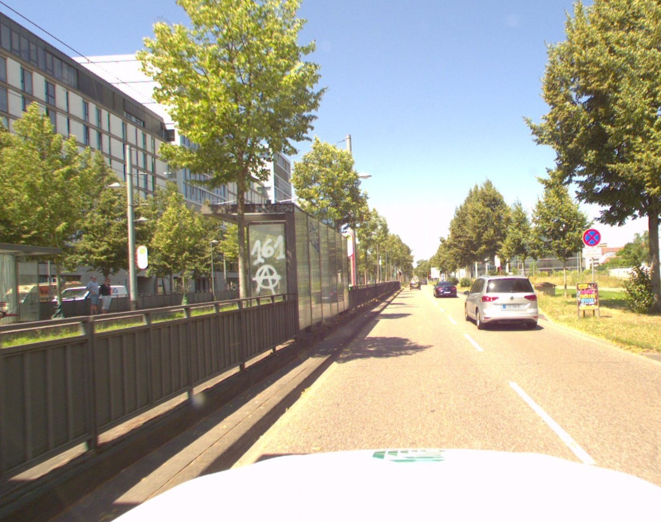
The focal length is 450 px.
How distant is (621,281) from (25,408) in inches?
758

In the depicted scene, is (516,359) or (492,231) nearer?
(516,359)

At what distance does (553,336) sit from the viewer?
443 inches

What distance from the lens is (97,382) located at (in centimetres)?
359

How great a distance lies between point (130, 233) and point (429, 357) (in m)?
36.9

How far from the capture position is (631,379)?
6.14 metres

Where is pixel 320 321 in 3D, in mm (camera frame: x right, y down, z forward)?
(-192, 1486, 11342)

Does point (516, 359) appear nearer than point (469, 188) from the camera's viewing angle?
Yes

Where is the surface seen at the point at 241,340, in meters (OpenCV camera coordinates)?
(-1.16, 1.08, 6.39)

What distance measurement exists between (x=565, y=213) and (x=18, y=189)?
25.8 metres

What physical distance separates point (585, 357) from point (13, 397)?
8.45 metres

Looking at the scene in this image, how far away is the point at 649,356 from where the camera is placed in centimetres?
757

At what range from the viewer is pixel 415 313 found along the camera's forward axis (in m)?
20.7

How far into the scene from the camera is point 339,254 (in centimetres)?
1485

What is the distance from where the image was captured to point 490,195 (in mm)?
45185

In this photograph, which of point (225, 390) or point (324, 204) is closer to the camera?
point (225, 390)

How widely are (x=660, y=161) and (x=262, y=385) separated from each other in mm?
13595

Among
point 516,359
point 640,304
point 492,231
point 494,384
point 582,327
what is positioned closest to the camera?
point 494,384

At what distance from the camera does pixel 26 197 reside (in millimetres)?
20237

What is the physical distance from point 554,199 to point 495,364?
73.5 feet

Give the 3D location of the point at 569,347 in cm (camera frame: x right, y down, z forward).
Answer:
(528, 188, 920)

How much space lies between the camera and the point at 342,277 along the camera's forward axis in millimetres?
15199

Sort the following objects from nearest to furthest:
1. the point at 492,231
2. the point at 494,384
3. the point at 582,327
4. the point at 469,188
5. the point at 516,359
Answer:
1. the point at 494,384
2. the point at 516,359
3. the point at 582,327
4. the point at 492,231
5. the point at 469,188
